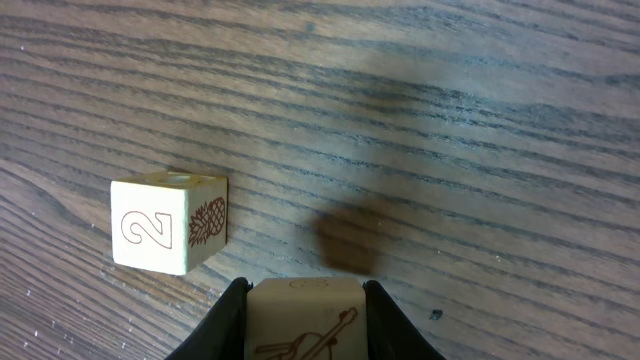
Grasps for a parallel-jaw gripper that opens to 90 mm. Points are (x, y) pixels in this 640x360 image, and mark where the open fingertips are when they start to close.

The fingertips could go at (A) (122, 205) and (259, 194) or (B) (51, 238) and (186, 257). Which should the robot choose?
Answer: A

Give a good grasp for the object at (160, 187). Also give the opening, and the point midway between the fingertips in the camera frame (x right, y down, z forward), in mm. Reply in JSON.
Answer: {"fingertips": [[124, 170], [259, 245]], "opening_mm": 66, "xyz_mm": [-52, 12, 131]}

